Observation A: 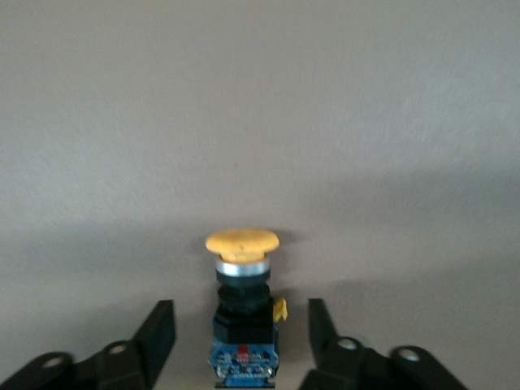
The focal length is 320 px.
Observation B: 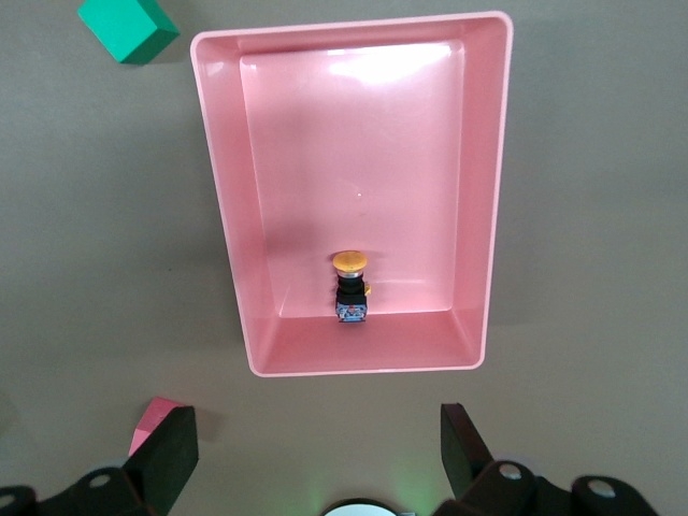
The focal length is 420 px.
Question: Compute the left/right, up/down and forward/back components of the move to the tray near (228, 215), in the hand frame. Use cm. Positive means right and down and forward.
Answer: [-9.6, -7.4, 23.2]

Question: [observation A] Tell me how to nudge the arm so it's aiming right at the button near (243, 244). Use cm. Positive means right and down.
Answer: [0.2, -3.7]

